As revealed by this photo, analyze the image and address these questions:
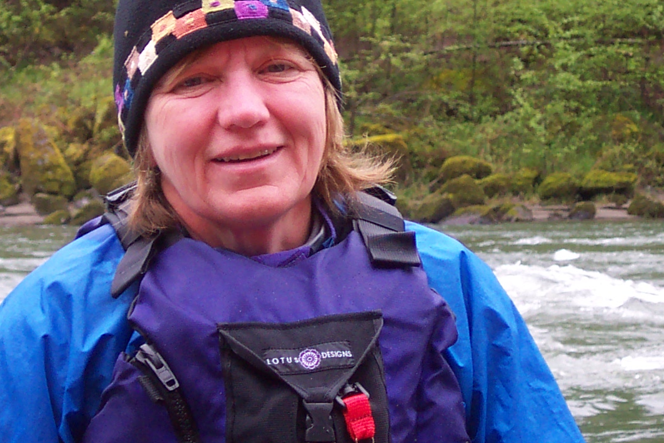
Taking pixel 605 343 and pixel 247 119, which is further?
pixel 605 343

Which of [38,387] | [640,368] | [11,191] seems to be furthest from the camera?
[11,191]

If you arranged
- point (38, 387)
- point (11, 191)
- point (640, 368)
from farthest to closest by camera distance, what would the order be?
point (11, 191), point (640, 368), point (38, 387)

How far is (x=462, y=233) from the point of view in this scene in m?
16.0

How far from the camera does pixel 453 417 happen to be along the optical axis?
172cm

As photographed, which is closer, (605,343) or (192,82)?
(192,82)

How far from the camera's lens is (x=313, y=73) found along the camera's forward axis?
1871 millimetres

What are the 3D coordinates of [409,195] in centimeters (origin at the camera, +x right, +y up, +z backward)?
(111, 38, -1960)

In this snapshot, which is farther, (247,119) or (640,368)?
(640,368)

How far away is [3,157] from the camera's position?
21229mm

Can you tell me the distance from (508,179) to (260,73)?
17.8 meters

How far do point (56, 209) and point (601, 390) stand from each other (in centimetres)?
1362

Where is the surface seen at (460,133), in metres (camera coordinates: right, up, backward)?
(2.03, 1.40, -21.54)

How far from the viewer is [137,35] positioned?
6.08 feet

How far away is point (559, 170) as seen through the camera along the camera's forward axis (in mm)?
20744

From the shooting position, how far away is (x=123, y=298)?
1715 mm

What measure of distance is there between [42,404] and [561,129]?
66.6 ft

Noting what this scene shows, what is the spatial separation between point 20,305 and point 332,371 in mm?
401

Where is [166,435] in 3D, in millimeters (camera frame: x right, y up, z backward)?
(-201, -260, -1637)

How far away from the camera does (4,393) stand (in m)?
1.63

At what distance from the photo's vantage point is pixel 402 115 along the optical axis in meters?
22.2

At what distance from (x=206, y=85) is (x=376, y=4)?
20.7 metres

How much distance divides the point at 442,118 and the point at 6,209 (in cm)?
727
